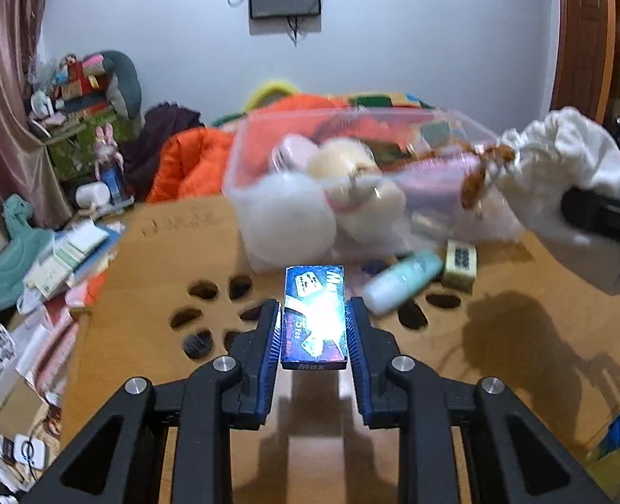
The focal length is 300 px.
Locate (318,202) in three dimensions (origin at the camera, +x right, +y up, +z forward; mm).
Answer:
(6, 32, 187)

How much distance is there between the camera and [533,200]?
0.11 m

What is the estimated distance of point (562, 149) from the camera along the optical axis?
88 mm

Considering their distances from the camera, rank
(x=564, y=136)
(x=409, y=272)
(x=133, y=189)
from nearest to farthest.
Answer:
(x=564, y=136) < (x=409, y=272) < (x=133, y=189)

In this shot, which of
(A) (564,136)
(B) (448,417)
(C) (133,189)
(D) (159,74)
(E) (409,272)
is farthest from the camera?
(D) (159,74)

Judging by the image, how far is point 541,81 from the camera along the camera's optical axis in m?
1.53

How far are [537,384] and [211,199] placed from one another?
13.26 inches

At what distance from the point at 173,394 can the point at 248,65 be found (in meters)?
1.83

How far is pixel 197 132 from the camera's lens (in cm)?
44.9

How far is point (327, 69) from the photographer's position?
153.9 cm

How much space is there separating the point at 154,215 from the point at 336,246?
202mm

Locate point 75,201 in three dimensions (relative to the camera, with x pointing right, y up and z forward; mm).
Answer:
(-1455, 284, 1403)

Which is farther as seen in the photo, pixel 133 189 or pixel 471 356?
pixel 133 189

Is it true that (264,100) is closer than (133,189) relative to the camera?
No

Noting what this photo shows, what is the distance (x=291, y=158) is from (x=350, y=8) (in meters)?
1.69

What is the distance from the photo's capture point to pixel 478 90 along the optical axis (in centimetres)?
164.3

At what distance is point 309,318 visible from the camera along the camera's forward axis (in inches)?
4.70

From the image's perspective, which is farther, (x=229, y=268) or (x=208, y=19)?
(x=208, y=19)

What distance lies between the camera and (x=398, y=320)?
0.623 ft

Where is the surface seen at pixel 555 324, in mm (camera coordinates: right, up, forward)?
(191, -61, 170)

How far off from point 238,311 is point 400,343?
0.11 metres

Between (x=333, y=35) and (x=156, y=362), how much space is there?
1.82 metres

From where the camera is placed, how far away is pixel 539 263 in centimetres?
22.0
